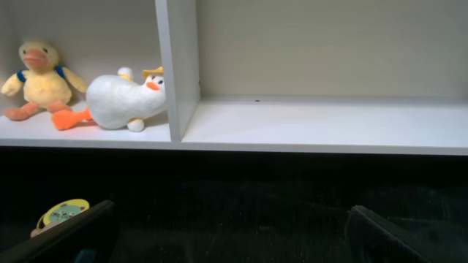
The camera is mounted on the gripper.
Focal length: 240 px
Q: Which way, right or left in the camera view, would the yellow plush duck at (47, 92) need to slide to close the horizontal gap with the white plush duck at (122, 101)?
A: right
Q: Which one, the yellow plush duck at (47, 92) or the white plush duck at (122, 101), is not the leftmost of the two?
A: the white plush duck
